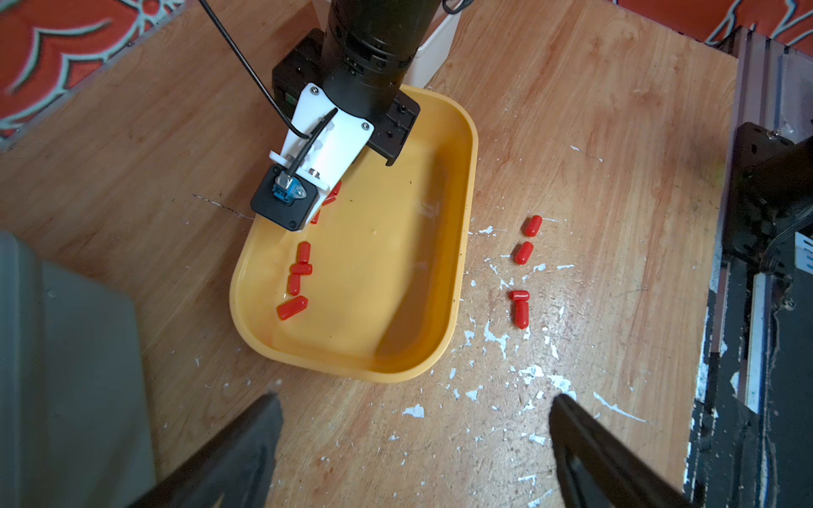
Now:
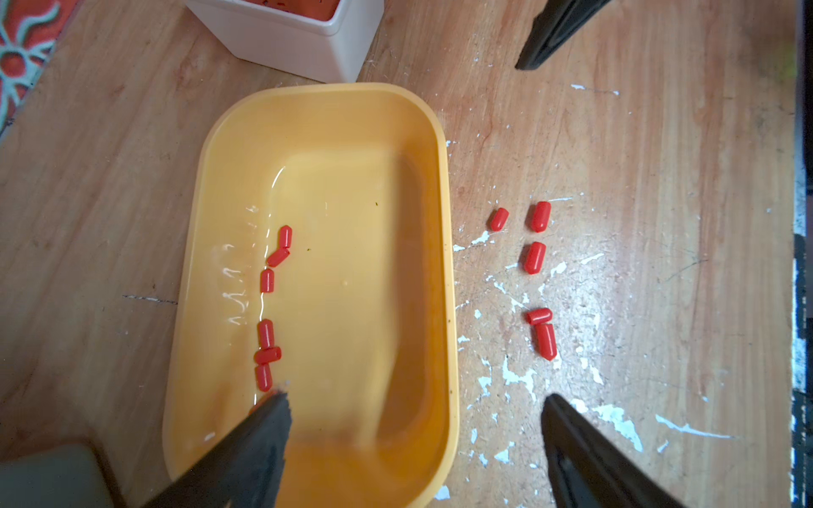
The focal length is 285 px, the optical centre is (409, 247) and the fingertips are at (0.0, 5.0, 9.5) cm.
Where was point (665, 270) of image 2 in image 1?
[617, 289]
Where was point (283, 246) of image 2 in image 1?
[332, 193]
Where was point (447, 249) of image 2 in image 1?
[464, 227]
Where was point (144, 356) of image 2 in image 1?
[197, 245]
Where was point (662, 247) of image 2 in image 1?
[616, 272]
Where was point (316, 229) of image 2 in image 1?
[360, 187]
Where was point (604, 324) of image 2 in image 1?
[566, 315]
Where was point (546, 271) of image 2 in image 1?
[530, 266]
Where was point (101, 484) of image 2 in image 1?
[136, 332]
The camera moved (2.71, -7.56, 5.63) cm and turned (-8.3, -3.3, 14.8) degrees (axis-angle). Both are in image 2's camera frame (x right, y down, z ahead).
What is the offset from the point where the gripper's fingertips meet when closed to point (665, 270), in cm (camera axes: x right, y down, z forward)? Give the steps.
Match in image 1: (617, 289)
Lens distortion: small
Corrected for the turn = (617, 289) rotated by (8.3, 3.3, -14.8) degrees = (642, 190)
Shift in y = 190 - 270 = -80 px
Pixels from centre = 190 - 247 = -57 px
Depth = (focal length · move down - pixels from centre · move ahead) / shift = (285 · (-7.56) - (-57) · 5.63) / (-80) = (-2154.6 - (-320.91)) / (-80) = -1833.69 / (-80) = 22.9 cm
Right of the camera = (x - centre x) · depth / focal length = (665 - 409) · 22.9 / 285 = 20.6 cm
Down from the camera = (y - centre y) · depth / focal length = (270 - 247) · 22.9 / 285 = 1.8 cm
Offset = (right, down, depth) - fingertips = (20.6, 1.8, 22.9) - (0.0, 5.0, 9.5) = (20.6, -3.2, 13.4) cm
Between the fingers? no
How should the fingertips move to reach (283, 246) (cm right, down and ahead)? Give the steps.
Match in image 1: (332, 193)
Lens distortion: small
Corrected for the turn = (332, 193) rotated by (8.3, 3.3, -14.8) degrees = (330, 171)
Shift in y = 171 - 246 = -75 px
Pixels from centre = 171 - 247 = -76 px
Depth = (focal length · move down - pixels from centre · move ahead) / shift = (285 · (-7.56) - (-76) · 5.63) / (-75) = (-2154.6 - (-427.88)) / (-75) = -1726.72 / (-75) = 23.0 cm
Right of the camera = (x - centre x) · depth / focal length = (283 - 409) · 23.0 / 285 = -10.2 cm
Down from the camera = (y - centre y) · depth / focal length = (246 - 247) · 23.0 / 285 = -0.1 cm
Offset = (right, down, depth) - fingertips = (-10.2, -0.1, 23.0) - (0.0, 5.0, 9.5) = (-10.2, -5.1, 13.5) cm
Between the fingers? no
